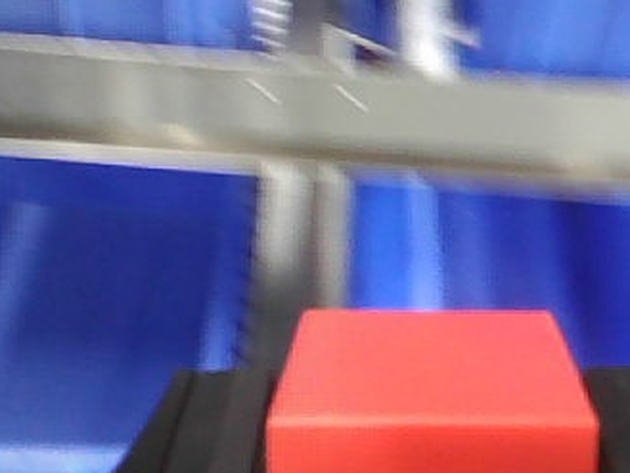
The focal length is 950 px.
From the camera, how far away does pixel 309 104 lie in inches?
26.22

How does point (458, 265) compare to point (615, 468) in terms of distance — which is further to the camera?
point (458, 265)

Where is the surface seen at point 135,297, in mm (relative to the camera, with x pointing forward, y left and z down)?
(1136, 206, 70)

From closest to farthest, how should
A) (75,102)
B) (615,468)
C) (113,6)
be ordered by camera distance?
(615,468) < (113,6) < (75,102)

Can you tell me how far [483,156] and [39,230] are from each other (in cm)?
69.6

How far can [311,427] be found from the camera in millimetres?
94

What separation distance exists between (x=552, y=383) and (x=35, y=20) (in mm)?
598

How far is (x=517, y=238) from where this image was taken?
3.867ft

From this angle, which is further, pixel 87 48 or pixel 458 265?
pixel 458 265

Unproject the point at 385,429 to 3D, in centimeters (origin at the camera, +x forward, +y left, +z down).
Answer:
(9.3, -0.7, 1.9)

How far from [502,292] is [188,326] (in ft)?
1.214

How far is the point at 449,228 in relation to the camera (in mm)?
1169

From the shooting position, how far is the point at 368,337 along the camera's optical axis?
0.111 m

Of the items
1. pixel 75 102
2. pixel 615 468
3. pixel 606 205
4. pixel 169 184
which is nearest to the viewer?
pixel 615 468

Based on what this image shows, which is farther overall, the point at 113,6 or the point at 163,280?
the point at 163,280

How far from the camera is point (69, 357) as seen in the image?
1086 mm

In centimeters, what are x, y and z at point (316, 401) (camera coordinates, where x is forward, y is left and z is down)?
(9.7, 0.0, 1.7)

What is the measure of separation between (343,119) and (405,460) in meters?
0.591

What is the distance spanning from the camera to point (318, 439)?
0.094 m

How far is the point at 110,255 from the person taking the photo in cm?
116.8

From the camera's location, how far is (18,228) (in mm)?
1214

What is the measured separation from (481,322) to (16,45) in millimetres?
592

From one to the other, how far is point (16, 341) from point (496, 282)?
0.554 meters
